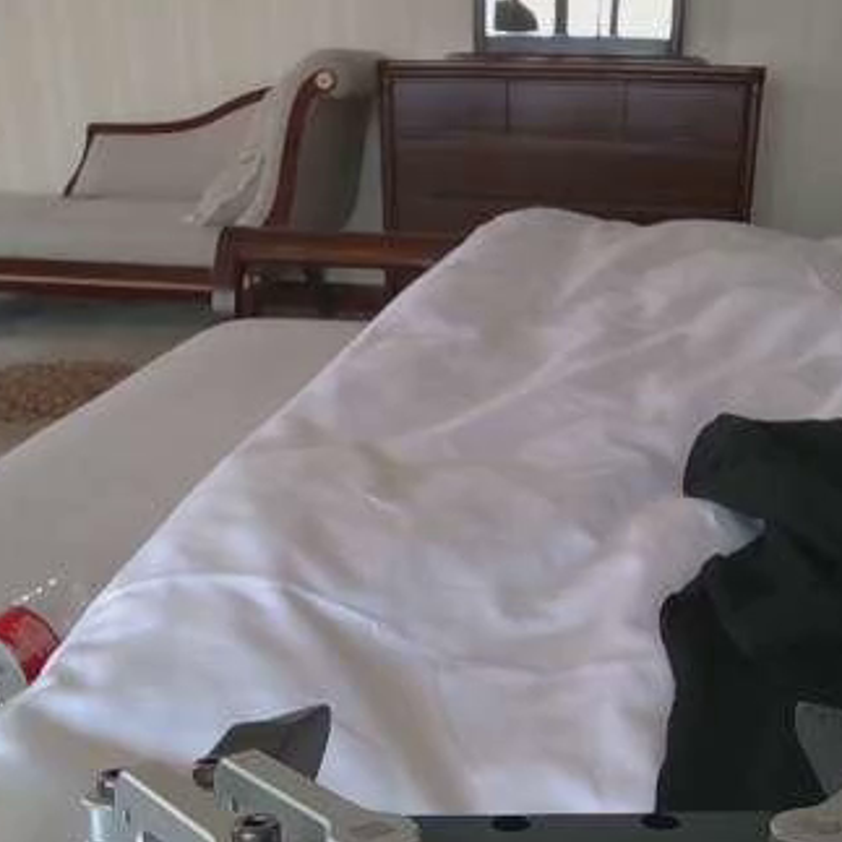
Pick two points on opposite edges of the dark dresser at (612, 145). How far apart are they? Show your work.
Actual span: about 112.7 cm
Edges: (384, 145), (754, 145)
Apparent span = 754 - 384 = 370 px
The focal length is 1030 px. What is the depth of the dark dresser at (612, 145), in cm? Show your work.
Distance = focal length * actual span / apparent span = 1030 * 112.7 / 370 = 313.7 cm
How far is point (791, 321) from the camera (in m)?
1.051
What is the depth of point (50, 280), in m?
3.174
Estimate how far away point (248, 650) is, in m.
0.421
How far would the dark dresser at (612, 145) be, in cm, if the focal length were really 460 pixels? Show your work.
Distance = focal length * actual span / apparent span = 460 * 112.7 / 370 = 140.1 cm
